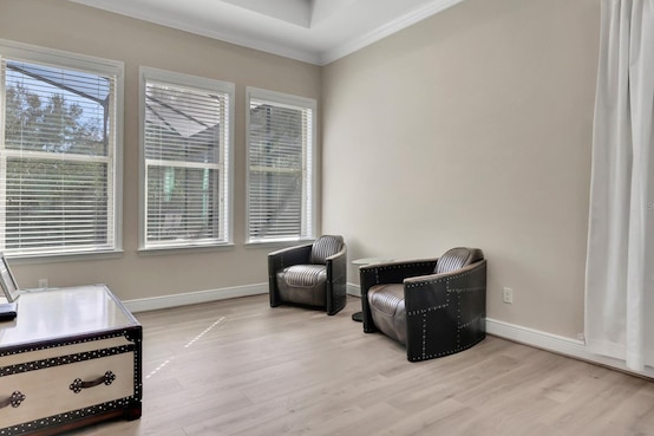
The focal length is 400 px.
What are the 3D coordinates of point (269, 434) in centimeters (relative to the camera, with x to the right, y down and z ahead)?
(-28, 103, 195)

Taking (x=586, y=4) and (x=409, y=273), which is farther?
(x=409, y=273)

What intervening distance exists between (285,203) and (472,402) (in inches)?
132

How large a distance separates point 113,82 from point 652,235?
4.49 meters

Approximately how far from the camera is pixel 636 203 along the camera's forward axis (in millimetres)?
2525

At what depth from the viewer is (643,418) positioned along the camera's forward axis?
85.7 inches

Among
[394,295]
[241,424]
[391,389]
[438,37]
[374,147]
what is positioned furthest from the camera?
[374,147]

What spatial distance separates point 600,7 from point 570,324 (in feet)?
7.29

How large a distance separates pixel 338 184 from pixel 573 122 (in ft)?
8.93

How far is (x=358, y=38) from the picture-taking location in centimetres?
467

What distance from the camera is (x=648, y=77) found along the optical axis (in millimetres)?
2490

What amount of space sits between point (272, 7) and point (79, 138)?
2309 millimetres

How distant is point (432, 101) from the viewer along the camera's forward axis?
3925mm

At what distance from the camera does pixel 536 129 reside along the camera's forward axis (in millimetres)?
3161

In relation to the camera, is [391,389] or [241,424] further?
[391,389]

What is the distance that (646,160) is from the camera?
252cm

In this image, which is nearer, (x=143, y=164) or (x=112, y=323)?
(x=112, y=323)

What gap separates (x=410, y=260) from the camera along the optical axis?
3.82 meters

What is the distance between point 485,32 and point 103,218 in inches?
154

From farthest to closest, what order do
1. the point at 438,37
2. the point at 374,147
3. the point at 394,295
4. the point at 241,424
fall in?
the point at 374,147 > the point at 438,37 > the point at 394,295 > the point at 241,424

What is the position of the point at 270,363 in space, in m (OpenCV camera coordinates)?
(-0.39, 1.00, 2.81)

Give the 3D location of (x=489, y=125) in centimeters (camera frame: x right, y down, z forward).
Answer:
(138, -79, 347)

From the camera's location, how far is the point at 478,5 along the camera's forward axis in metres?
3.52
